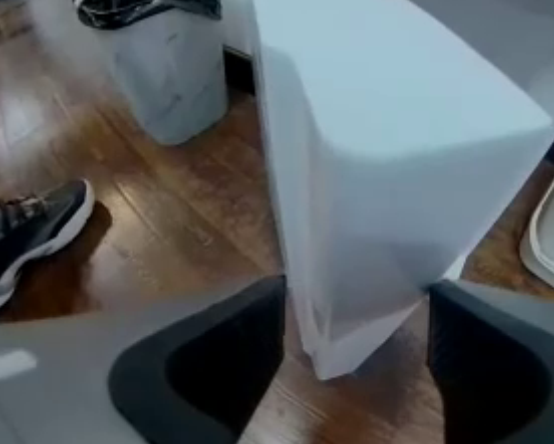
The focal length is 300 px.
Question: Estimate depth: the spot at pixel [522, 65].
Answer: 6.0 inches from the camera.

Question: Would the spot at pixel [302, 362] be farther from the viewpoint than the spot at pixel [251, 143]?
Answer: no

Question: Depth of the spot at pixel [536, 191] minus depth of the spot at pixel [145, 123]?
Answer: My estimate is -6.0 inches.

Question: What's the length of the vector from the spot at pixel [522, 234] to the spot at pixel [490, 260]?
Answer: About 3.2 inches apart.

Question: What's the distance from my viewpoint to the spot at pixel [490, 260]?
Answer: 15.1 inches or so.

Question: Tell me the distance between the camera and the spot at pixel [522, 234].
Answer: Approximately 15.2 inches.

